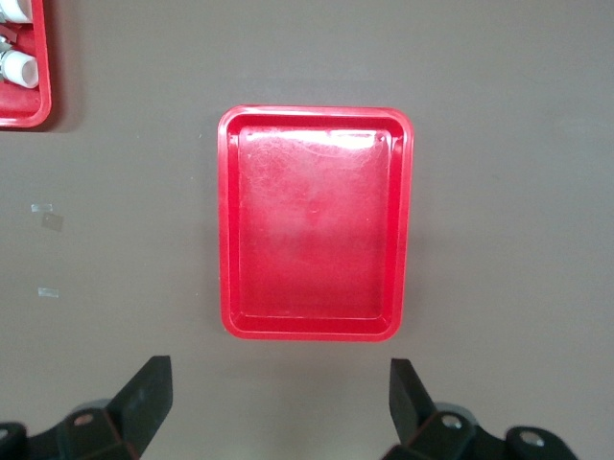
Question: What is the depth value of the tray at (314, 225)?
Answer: About 54.7cm

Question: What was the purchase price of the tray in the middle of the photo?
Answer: Cannot be determined from the photo.

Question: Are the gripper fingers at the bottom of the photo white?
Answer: No, the gripper fingers are black.

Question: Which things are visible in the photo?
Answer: The photo shows an empty red tray, part of another red tray holding white-ended objects, small pieces of tape, and two black gripper fingers on a grey surface.

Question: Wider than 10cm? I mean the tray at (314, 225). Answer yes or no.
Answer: Yes

